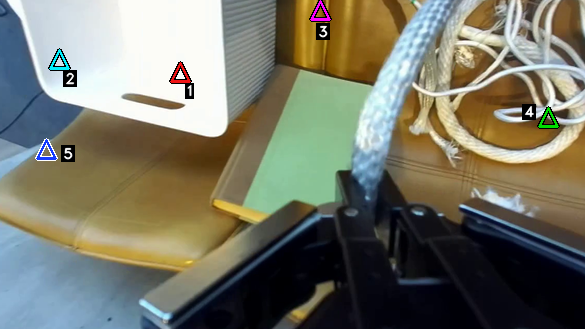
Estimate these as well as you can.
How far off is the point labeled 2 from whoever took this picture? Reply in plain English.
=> I'd say 531 mm.
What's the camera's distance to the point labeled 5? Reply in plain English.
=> About 566 mm from the camera.
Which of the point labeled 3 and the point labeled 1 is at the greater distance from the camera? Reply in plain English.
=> The point labeled 1 is further.
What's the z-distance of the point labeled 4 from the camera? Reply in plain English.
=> About 451 mm.
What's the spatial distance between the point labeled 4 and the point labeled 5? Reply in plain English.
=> My estimate is 680 mm.
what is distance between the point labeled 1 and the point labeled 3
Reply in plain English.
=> About 248 mm apart.
